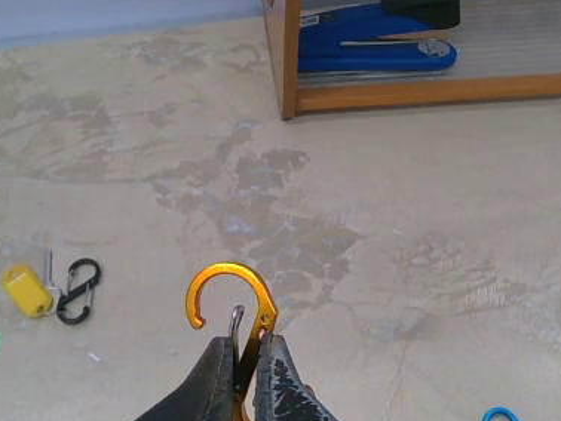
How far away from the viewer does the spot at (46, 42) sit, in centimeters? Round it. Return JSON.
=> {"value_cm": 56}
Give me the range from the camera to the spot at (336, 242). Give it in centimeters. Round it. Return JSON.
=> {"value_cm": 43}
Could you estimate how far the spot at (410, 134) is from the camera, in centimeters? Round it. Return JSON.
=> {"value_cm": 50}
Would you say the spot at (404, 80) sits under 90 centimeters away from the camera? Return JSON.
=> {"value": true}
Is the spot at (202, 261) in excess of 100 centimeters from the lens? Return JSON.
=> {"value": false}
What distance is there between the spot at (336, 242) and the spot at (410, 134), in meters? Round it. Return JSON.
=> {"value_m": 0.13}
